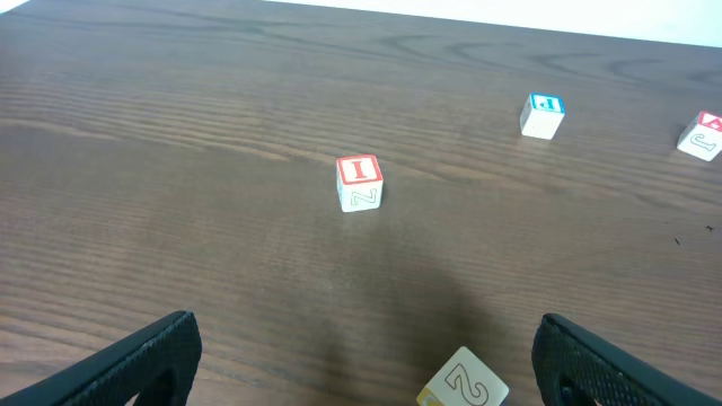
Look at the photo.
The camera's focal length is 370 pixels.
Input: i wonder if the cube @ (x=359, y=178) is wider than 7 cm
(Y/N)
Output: N
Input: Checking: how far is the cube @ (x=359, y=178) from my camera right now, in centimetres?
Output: 26.6 cm
